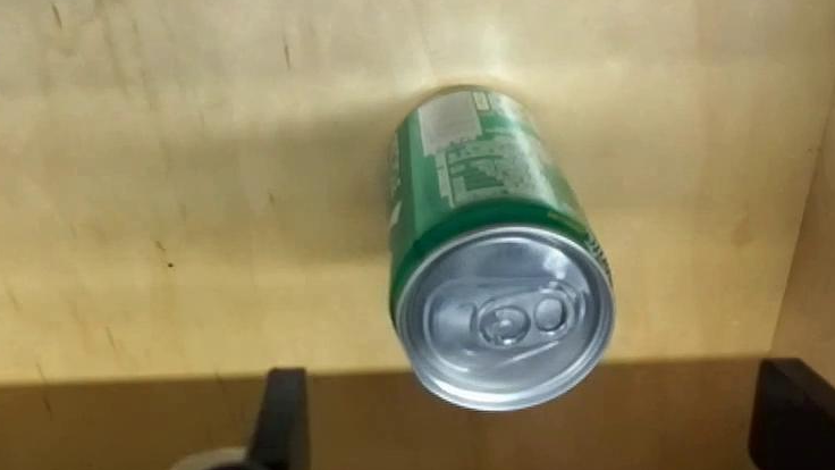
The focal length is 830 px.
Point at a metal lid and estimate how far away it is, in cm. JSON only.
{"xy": [506, 304], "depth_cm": 20.2}
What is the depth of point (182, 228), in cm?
30.9
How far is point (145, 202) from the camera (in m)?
0.304
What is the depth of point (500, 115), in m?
0.251
